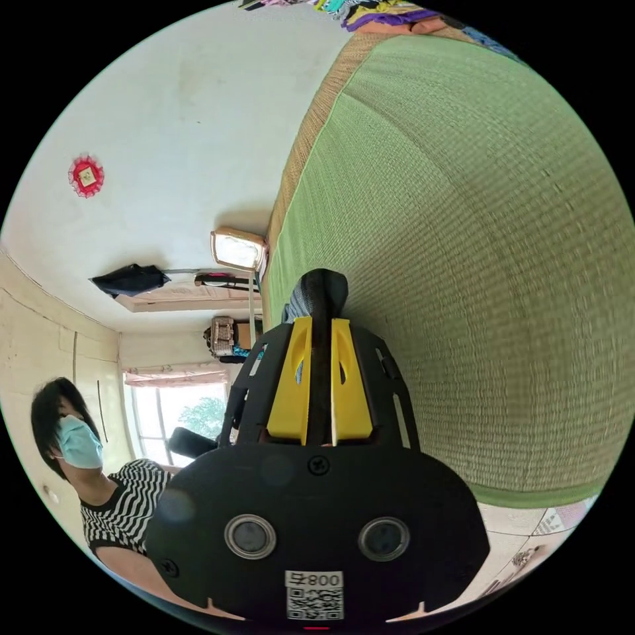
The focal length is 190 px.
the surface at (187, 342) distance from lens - 9 feet.
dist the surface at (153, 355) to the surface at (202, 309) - 6 feet.
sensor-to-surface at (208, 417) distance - 9 feet.
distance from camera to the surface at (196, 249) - 4 feet.
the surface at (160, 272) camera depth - 4 feet.
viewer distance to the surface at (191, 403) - 9 feet.
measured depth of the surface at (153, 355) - 8 feet.
